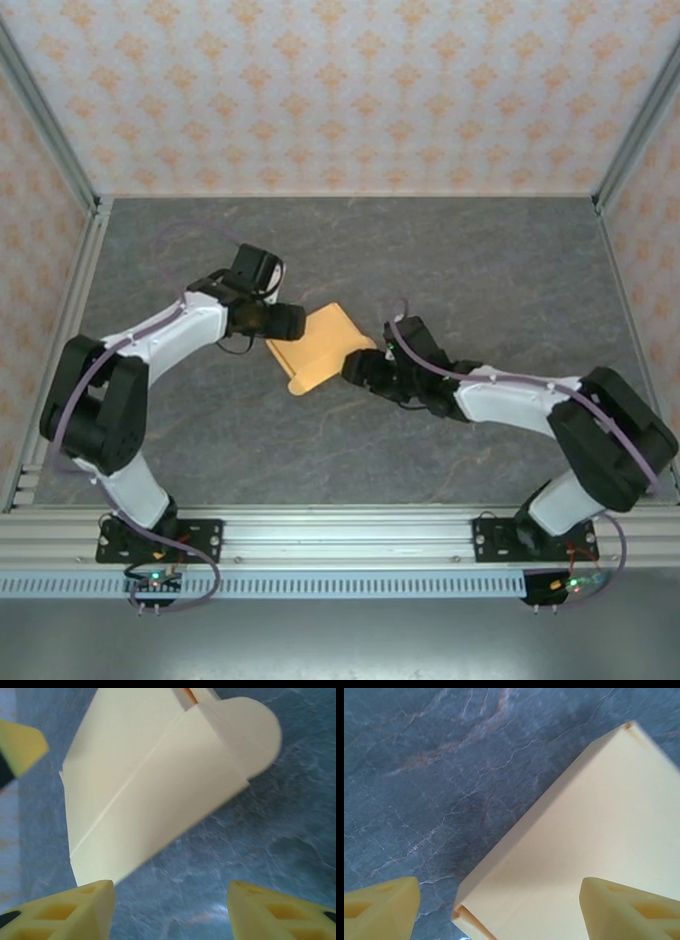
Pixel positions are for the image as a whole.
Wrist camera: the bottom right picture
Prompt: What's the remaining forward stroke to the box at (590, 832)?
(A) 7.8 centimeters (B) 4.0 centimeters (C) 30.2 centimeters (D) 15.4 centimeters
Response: B

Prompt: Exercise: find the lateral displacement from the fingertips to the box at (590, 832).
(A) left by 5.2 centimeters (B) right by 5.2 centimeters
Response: B

